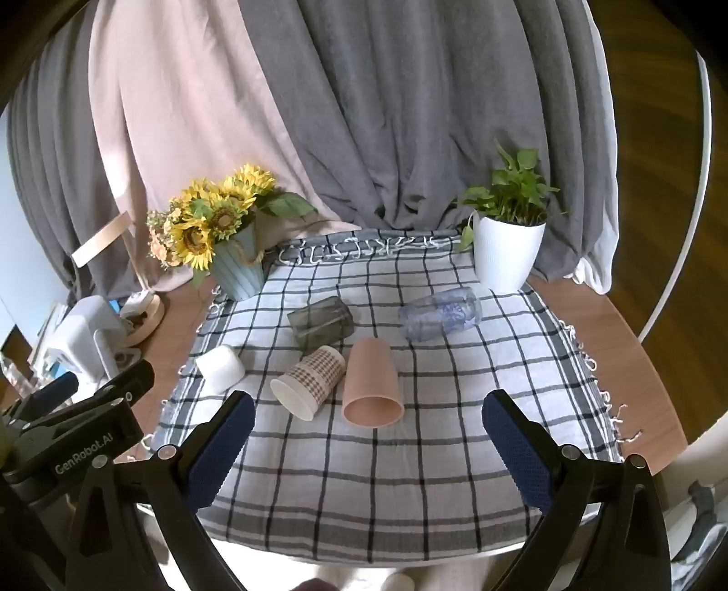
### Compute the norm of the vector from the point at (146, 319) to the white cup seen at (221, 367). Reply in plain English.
The point at (146, 319) and the white cup seen at (221, 367) sit about 14in from each other.

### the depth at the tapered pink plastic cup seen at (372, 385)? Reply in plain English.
The tapered pink plastic cup seen at (372, 385) sits 12in from the camera.

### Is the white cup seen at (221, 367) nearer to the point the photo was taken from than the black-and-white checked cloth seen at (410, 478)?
Nope

